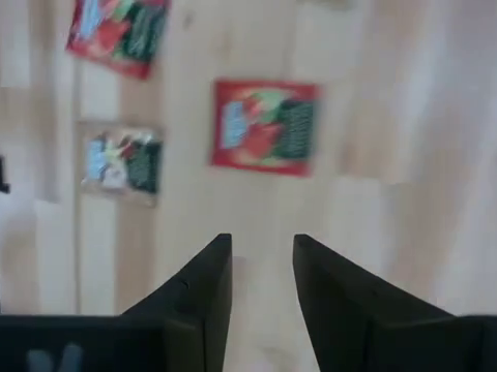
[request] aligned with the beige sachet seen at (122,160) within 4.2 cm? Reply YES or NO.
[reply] NO
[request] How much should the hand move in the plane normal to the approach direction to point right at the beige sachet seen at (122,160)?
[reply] Left by 10.0 cm; down by 2.0 cm
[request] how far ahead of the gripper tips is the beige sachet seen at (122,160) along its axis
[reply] Roughly 17.1 cm
